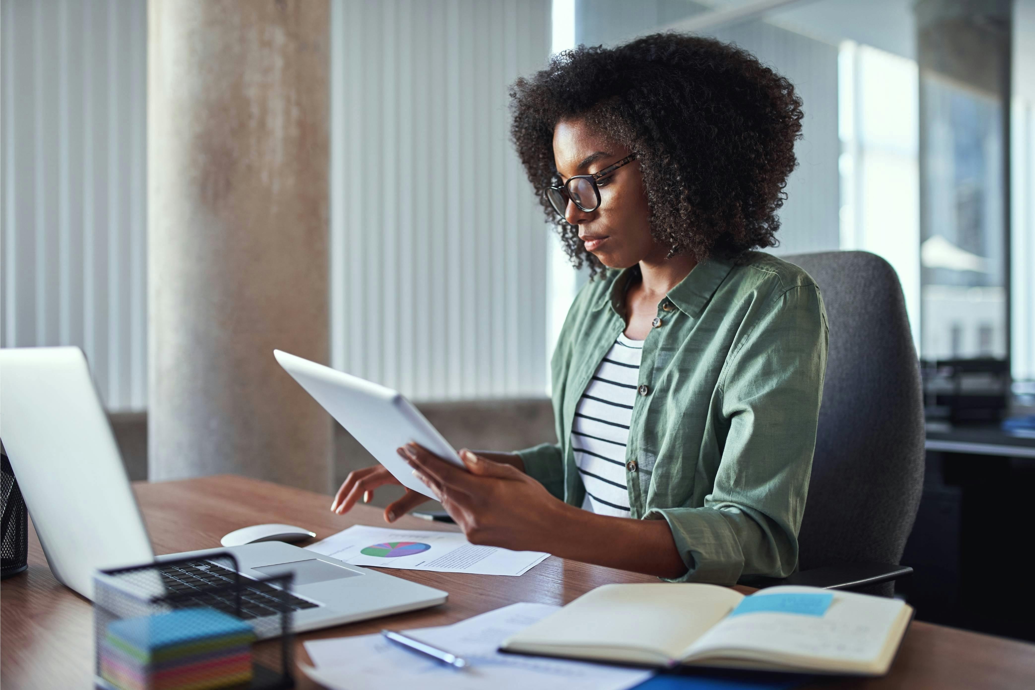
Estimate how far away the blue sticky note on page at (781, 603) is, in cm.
75.6
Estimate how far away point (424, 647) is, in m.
0.72
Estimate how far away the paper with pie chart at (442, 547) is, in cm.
113.3
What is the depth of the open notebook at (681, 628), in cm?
71.5
